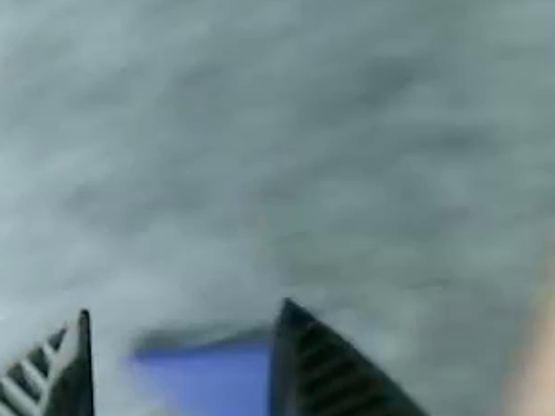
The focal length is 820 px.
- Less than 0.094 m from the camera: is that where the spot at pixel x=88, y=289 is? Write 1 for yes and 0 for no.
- 0
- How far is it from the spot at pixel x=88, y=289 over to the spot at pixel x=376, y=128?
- 0.069 m
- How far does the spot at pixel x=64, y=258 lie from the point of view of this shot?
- The depth is 0.169 m.
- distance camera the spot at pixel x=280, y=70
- About 0.173 m from the camera.
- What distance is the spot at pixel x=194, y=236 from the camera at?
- Around 0.172 m.
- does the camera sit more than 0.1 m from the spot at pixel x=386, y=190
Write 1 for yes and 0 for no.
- 1
